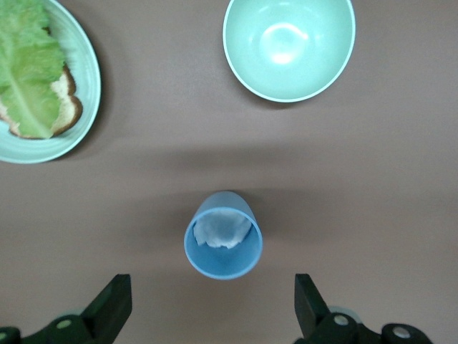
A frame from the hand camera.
Would the right arm have the shorter reach to the green plate near (19, 150), if arms stood at the photo's left and right edges?
No.

Scanning this image left to right, as in English, would you reach the green plate near (19, 150) after or before the centre?
Before.

